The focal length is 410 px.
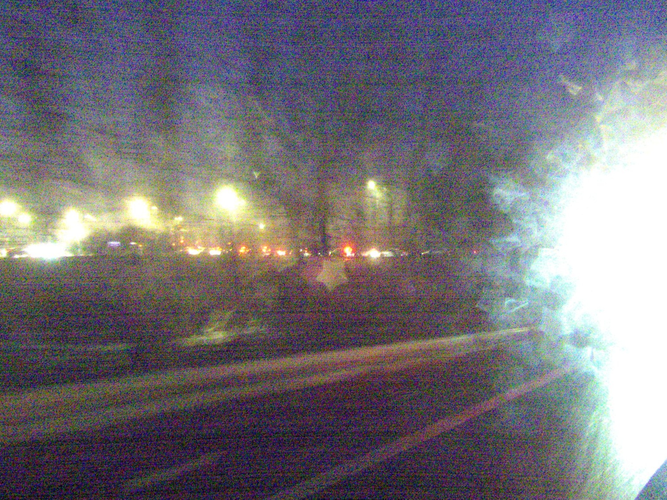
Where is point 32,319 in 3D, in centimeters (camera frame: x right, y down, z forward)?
(-817, 183, 1176)

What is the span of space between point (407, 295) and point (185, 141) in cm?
601

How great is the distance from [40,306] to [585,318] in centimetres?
1296

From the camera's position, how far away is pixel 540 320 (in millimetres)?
8525

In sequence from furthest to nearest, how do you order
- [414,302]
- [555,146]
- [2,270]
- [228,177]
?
1. [555,146]
2. [228,177]
3. [414,302]
4. [2,270]

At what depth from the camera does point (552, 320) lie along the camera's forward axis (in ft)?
26.6

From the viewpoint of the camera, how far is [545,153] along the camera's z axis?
16.6m

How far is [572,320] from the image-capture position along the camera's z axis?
756 cm

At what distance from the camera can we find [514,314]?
9034mm

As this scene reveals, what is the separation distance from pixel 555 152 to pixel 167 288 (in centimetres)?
1511

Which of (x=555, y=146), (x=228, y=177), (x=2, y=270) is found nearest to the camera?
(x=2, y=270)

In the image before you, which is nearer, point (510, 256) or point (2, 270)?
point (2, 270)

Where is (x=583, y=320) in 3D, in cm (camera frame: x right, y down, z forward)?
(469, 127, 754)

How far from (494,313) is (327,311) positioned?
374 centimetres

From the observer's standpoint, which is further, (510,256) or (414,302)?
(510,256)

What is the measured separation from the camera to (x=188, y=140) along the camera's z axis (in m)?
7.57

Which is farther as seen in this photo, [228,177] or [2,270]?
[228,177]

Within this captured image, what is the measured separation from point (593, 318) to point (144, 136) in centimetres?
874

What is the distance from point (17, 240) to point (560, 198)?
16919 mm

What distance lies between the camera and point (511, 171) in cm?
1311

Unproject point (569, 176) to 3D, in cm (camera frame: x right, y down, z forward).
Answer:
(995, -297, 1686)

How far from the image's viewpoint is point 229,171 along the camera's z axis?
13.9m

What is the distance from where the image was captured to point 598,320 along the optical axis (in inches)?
318
